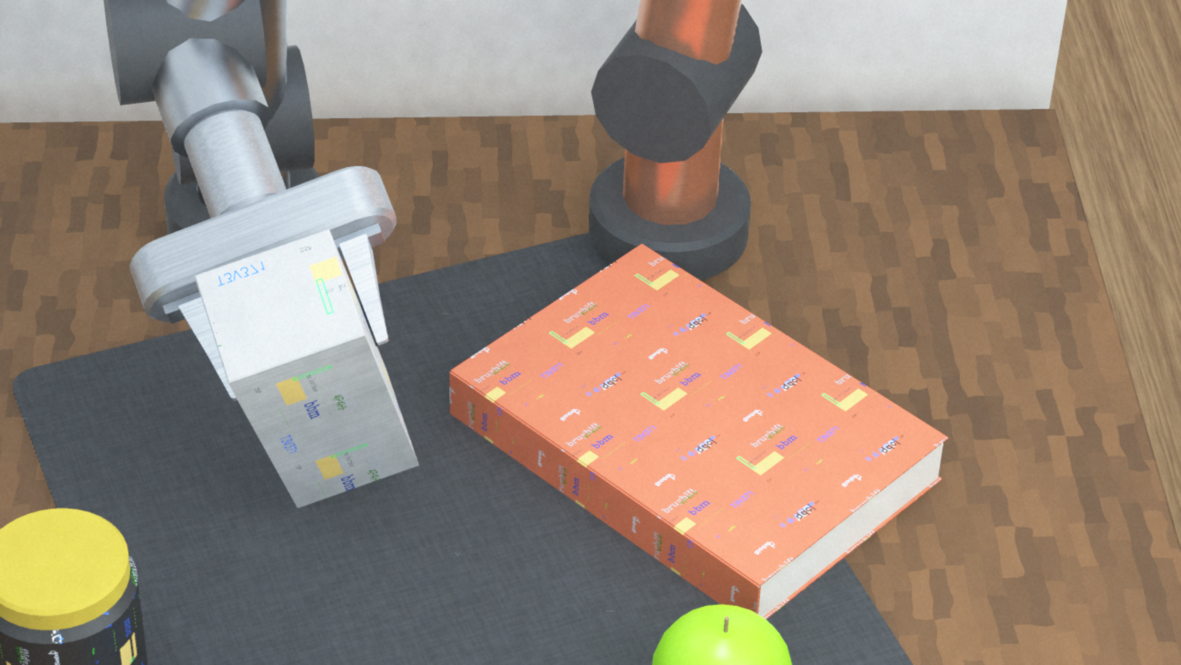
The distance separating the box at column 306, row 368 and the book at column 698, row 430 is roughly 0.29 meters.
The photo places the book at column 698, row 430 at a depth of 1.68 meters.
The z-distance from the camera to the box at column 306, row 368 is 1.48 meters.
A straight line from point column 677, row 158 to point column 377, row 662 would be 0.38 meters long.
